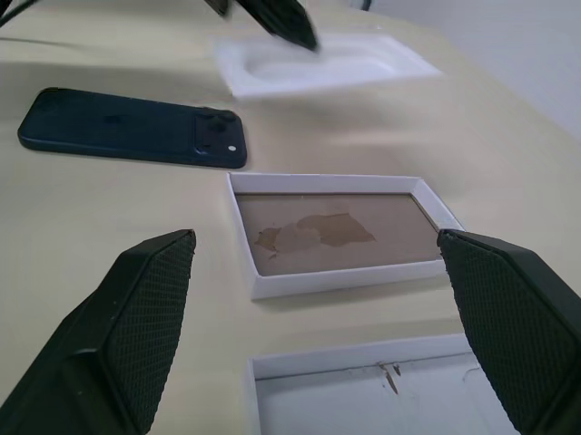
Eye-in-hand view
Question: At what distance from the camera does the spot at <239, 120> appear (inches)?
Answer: Roughly 12.5in.

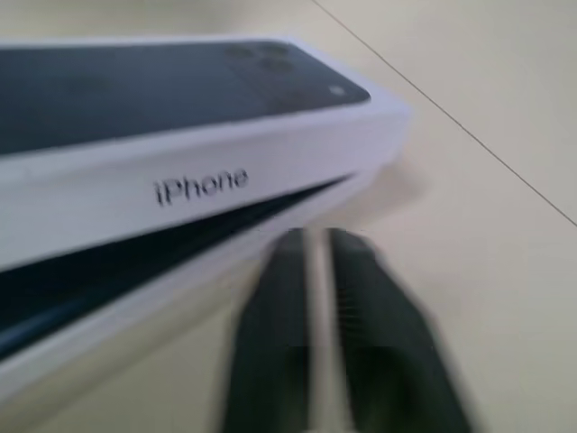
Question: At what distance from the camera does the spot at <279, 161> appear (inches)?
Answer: Roughly 3.9in.

